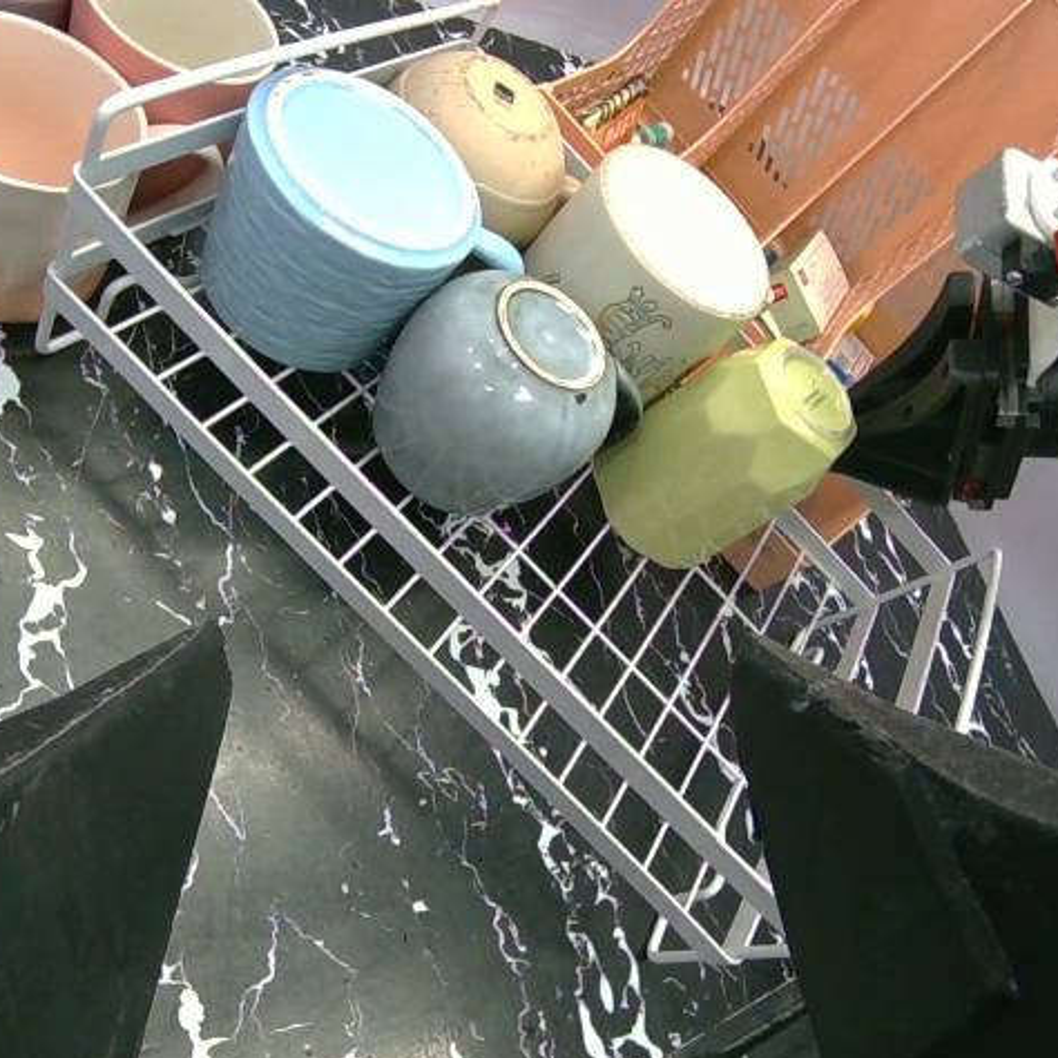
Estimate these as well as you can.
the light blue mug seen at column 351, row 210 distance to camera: 12.8 inches
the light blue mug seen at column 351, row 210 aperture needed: 4.7 inches
